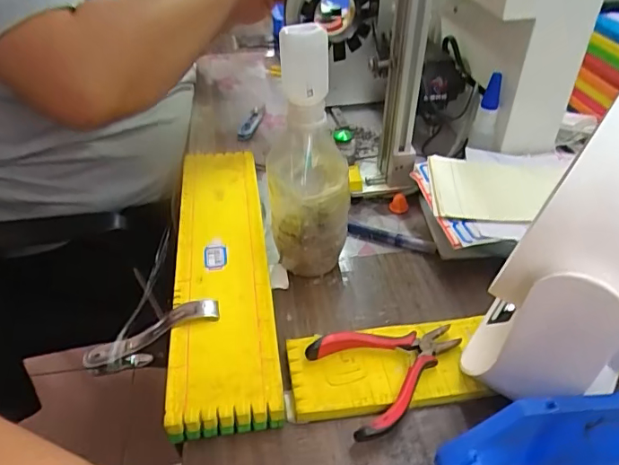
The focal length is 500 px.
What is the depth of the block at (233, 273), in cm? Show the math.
Edge pixels: (203, 154), (225, 434)
Real size ≈ 26.7 cm
Size in the image = sqrt((225 - 203)^2 + (434 - 154)^2) = 281 px
Distance = focal length * real size / size in the image = 500 * 26.7 / 281 = 47.5 cm
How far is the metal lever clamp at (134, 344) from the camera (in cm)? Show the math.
Edge pixels: (85, 368), (217, 302)
Real size ≈ 11.9 cm
Size in the image = sqrt((217 - 85)^2 + (368 - 302)^2) = 148 px
Distance = focal length * real size / size in the image = 500 * 11.9 / 148 = 40.2 cm
